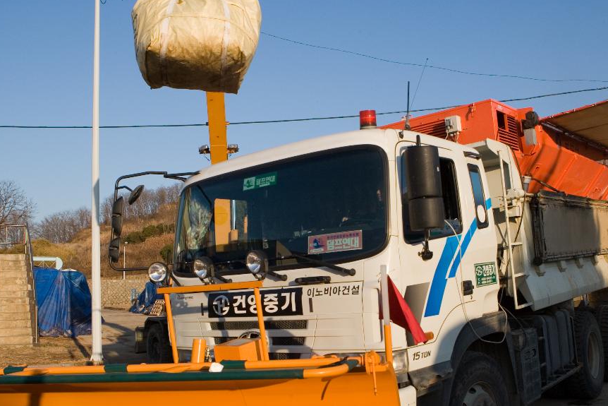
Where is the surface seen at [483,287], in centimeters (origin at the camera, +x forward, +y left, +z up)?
(514, -144, -67)

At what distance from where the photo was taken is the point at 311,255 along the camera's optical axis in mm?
4386

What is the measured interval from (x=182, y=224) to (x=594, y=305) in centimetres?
569

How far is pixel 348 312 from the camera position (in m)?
4.10

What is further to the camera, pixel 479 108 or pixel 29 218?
pixel 29 218

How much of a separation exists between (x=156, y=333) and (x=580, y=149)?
7.40m

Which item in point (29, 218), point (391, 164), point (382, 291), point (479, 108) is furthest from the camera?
point (29, 218)

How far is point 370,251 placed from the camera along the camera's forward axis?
13.6 ft

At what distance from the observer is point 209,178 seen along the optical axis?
5422mm

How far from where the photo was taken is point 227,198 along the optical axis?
5.15 m

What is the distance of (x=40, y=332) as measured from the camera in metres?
19.1

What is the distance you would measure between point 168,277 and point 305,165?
150 cm

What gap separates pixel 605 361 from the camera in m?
8.12

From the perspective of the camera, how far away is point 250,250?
471cm

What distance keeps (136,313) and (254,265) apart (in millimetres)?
24578

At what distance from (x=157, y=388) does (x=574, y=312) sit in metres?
5.25

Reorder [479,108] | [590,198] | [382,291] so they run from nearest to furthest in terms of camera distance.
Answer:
[382,291] → [479,108] → [590,198]

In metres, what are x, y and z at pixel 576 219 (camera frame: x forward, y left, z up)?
(7.10, -3.02, -0.18)

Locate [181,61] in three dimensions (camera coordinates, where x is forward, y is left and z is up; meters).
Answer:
(4.13, 0.76, 0.89)

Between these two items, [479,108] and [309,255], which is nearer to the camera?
[309,255]

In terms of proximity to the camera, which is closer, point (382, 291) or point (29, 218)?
point (382, 291)

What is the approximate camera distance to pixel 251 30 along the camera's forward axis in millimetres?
4353

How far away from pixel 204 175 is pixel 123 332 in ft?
49.1
